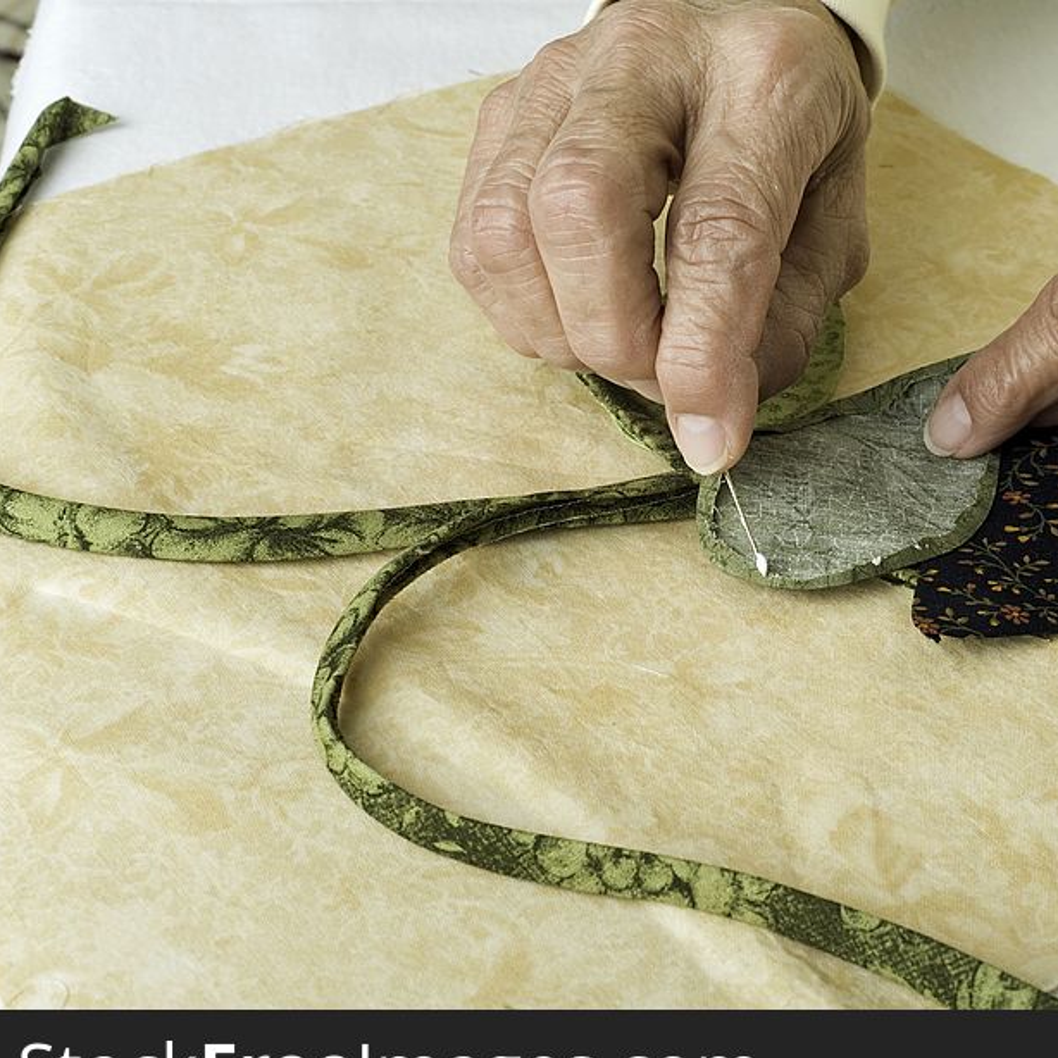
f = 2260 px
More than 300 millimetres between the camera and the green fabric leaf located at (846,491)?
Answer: Yes
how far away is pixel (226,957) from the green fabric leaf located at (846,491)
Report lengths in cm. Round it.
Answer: 18
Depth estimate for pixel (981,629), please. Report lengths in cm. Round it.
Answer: 51
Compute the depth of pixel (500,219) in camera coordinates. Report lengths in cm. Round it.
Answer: 52
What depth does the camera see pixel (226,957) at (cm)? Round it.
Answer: 45
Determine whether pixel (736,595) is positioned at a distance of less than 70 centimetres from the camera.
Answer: Yes
